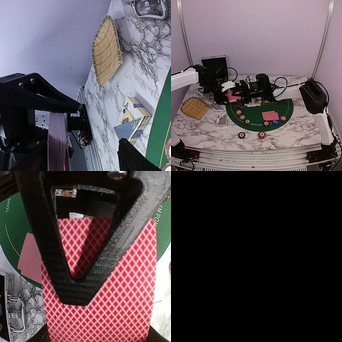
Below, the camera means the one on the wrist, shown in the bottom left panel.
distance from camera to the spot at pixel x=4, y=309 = 23.1 centimetres
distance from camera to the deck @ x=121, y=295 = 5.7 centimetres
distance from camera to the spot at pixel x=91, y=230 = 6.0 centimetres
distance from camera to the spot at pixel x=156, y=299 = 20.8 centimetres
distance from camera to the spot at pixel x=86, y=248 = 6.0 centimetres
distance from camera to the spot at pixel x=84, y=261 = 6.1 centimetres
